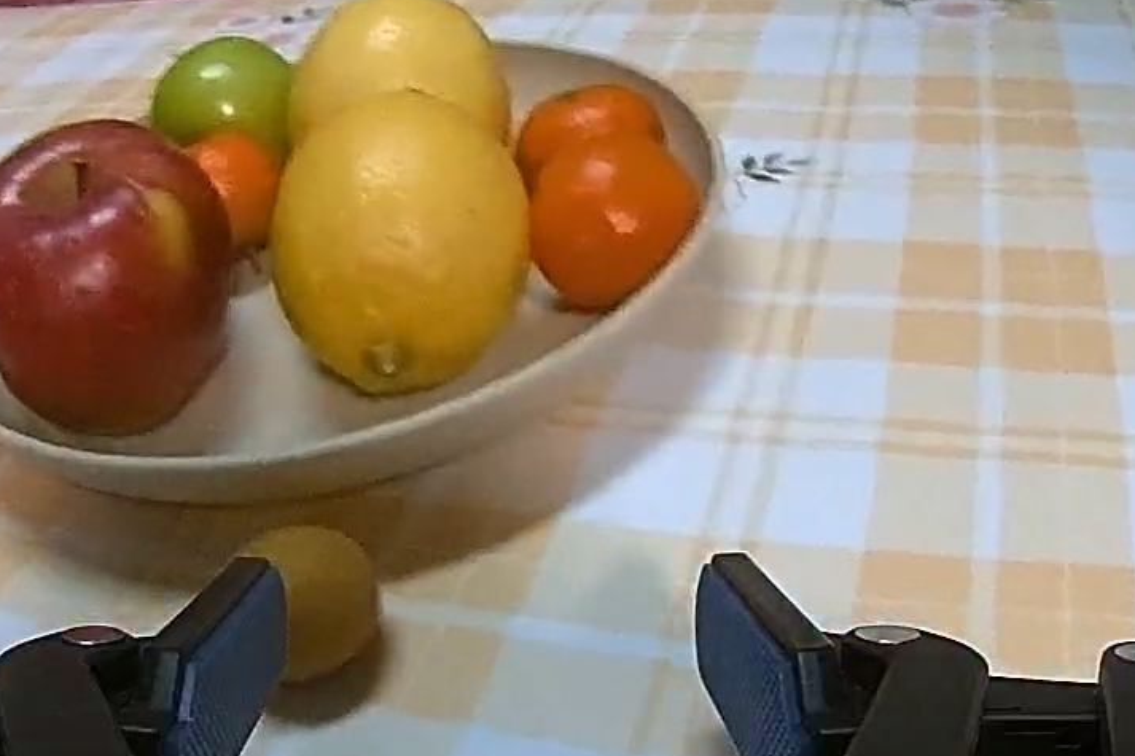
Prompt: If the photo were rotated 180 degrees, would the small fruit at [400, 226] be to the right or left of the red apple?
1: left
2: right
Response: 1

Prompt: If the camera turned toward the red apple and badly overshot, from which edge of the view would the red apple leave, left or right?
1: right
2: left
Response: 1

